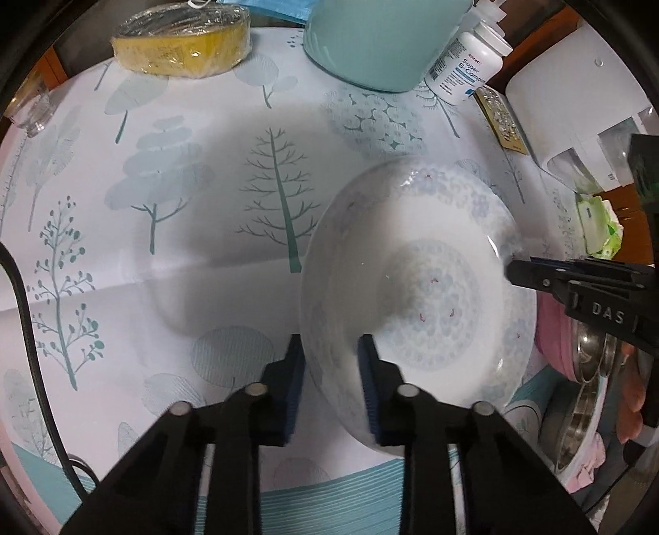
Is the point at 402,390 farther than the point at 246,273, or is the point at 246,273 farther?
the point at 246,273

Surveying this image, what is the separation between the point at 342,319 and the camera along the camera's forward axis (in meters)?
0.125

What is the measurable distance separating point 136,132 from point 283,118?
3.97 inches

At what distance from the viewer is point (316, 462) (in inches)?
4.60

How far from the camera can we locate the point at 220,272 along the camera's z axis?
0.117 m

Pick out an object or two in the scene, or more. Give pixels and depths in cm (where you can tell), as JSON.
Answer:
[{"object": "teal pot", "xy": [379, 45]}, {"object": "white appliance", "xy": [577, 103]}, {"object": "yellow wrapped roll", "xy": [181, 45]}, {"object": "tree-print tablecloth", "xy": [185, 206], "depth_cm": 11.5}]

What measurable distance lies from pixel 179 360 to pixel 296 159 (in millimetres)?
127

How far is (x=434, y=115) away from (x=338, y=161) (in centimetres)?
11.9

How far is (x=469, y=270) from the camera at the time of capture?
0.159m

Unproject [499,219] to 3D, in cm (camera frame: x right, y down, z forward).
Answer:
(12.1, -4.2, 14.6)

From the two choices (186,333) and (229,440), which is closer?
(229,440)

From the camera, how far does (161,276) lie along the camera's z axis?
0.356 feet

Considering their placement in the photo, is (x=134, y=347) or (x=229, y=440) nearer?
(x=229, y=440)

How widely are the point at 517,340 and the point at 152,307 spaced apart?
237 millimetres

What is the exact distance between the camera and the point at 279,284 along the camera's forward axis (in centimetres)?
12.5

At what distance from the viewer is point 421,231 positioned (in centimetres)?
14.9

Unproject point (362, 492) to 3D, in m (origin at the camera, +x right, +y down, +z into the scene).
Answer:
(0.023, 0.140, 0.121)

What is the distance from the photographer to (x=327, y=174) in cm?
13.9
